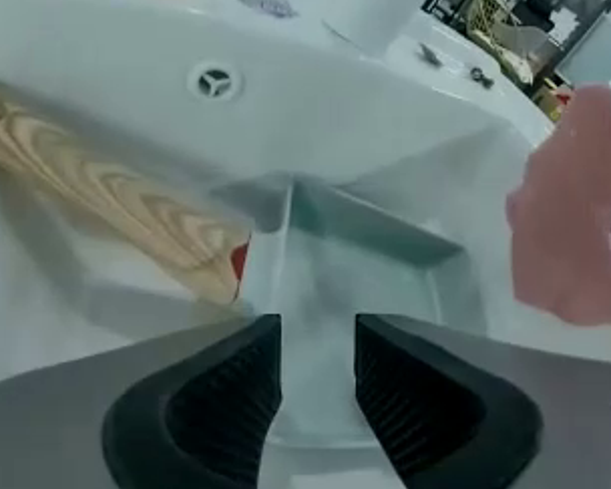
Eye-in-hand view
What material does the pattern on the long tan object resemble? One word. Wood
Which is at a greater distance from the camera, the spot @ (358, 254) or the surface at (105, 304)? The spot @ (358, 254)
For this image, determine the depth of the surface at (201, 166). Around 0.182 meters
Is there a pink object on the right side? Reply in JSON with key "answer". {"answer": "yes"}
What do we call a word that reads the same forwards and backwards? It is called a palindrome.
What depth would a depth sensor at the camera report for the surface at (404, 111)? Around 0.200 meters
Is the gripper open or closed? The gripper is open.
